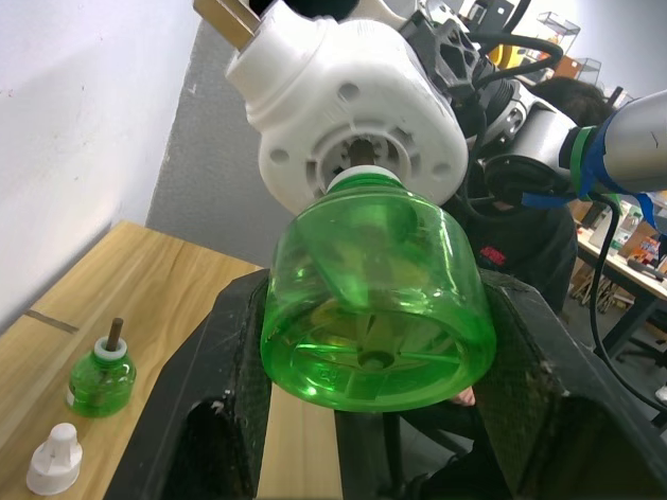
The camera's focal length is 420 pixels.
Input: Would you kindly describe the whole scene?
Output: A dark two-fingered gripper holds a translucent green bottle of liquid up against a white plastic device, with a wooden tabletop below. Another green bottle with a brown stick in its top and a white cap rest on the table to the left. Behind them are a pale wall, robot arm parts with cables, a person in dark clothing and a cluttered workbench.
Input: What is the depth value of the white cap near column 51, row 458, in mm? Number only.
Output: 238
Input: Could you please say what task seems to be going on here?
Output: The gripper seems to be fitting a green refill bottle into a white plastic device, or removing it from one.
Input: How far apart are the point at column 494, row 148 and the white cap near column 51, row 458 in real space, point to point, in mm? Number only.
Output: 345
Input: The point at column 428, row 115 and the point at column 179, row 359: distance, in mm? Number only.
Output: 86
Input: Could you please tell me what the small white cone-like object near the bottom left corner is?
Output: It appears to be a white plastic cap with a narrower, ridged top, standing on the wooden surface.
